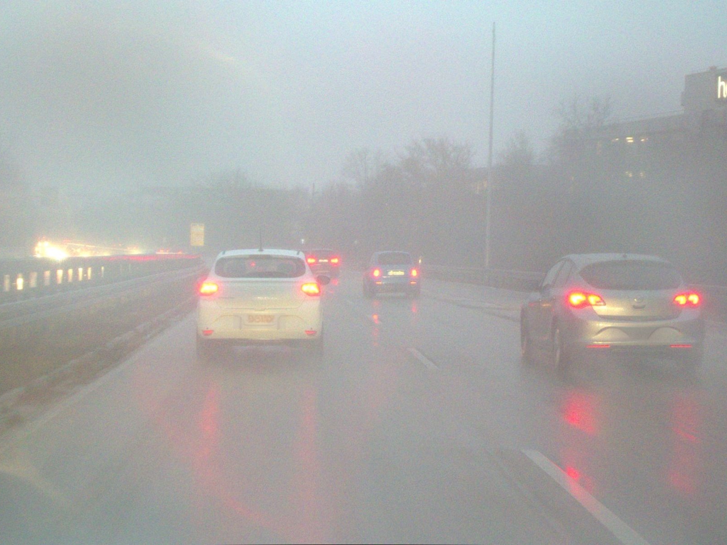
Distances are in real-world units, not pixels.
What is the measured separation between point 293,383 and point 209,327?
1.28 meters

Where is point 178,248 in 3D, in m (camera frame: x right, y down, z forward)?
(-2.34, -0.31, 19.66)

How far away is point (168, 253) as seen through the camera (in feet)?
64.2

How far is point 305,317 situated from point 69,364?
3.06m

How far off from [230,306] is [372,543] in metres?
11.7

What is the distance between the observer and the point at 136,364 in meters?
19.7

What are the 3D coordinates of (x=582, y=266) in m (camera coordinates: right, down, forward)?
(2.51, -0.07, 17.91)

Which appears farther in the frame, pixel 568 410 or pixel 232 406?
pixel 232 406

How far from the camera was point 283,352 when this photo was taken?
64.6 feet

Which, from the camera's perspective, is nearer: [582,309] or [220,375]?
[582,309]

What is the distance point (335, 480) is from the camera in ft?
64.2

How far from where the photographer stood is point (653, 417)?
58.5ft

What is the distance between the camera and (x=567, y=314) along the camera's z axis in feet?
59.3

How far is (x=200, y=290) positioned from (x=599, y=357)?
17.1 ft

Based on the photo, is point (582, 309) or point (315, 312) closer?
point (582, 309)

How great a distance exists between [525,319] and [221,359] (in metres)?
4.13

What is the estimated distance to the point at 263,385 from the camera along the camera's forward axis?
1971 centimetres

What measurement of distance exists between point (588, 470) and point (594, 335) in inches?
60.1

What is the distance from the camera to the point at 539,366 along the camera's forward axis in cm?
1790

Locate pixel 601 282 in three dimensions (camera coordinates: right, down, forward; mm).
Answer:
(2731, 110, 17920)

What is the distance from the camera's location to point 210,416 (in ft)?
64.5
